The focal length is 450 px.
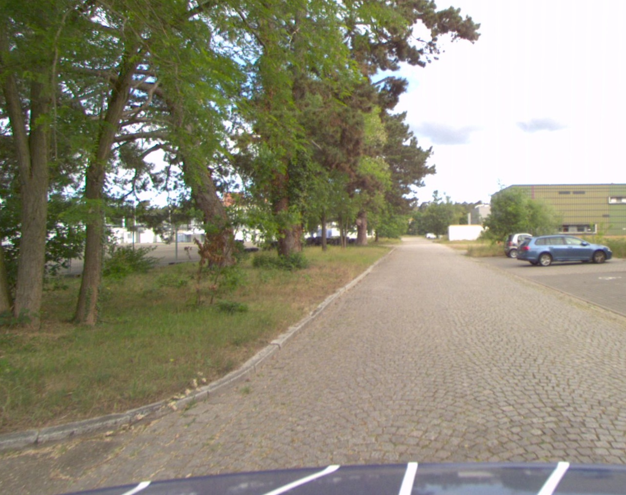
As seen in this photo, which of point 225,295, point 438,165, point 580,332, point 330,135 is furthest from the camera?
point 438,165

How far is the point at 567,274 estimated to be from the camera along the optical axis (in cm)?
1587

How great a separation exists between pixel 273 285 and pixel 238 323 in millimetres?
4516

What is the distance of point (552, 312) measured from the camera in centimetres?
855

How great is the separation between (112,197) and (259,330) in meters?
14.7

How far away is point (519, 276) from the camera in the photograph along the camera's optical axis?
16611 mm

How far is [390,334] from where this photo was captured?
761 cm

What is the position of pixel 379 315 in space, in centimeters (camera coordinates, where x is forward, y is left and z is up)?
(941, -150, -143)

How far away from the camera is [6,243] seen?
8046 millimetres

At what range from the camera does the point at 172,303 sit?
11087 millimetres

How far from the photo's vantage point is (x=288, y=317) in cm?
863

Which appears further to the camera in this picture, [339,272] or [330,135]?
[339,272]

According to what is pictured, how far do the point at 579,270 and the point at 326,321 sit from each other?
1335cm

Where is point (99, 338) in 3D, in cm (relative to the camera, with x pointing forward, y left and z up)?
(751, 297, -133)

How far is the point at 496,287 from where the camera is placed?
1303 centimetres

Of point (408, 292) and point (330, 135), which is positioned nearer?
point (330, 135)

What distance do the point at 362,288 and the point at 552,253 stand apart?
10855 millimetres

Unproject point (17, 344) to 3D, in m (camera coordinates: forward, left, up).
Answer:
(6.93, 3.69, -1.26)

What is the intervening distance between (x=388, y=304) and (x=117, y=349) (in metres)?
5.93

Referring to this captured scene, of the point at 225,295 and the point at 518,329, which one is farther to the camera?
the point at 225,295

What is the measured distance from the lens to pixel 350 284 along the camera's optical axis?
47.2ft

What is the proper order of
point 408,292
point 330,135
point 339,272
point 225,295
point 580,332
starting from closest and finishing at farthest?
point 580,332 → point 225,295 → point 330,135 → point 408,292 → point 339,272

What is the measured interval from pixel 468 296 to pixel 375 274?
308 inches
